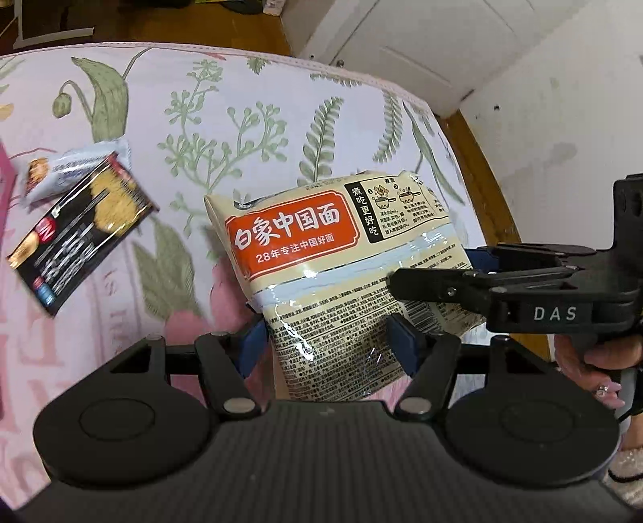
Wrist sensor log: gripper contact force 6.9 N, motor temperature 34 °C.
1. Judge whether the spot at pixel (131, 114) lies more than 4in away from the camera.
Yes.
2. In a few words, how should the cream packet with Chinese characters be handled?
Grip gently; avoid tearing the packaging.
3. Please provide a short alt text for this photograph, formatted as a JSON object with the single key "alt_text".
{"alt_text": "Black gripper jaws around a cream food packet with an orange-red label, on a cloth with a botanical print."}
4. Depth-wise, which is further back, the spot at pixel (156, 139) or the spot at pixel (357, 126)?
Of the spot at pixel (156, 139) and the spot at pixel (357, 126), the one sitting further away is the spot at pixel (357, 126).
5. When you look at this picture and think about how far things are from the camera, which would you say is nearer, the spot at pixel (506, 119) or the spot at pixel (345, 474)?
Weighing the spot at pixel (506, 119) against the spot at pixel (345, 474) for camera distance, the nearer is the spot at pixel (345, 474).
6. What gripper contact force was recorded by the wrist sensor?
The recorded gripper contact force was 6.9 N.
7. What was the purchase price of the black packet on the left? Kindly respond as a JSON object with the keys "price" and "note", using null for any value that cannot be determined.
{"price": null, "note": "The purchase price cannot be determined from the photograph."}
8. Guess how far the point at (240, 120) is from the lens.
The point at (240, 120) is at a depth of 10.8in.
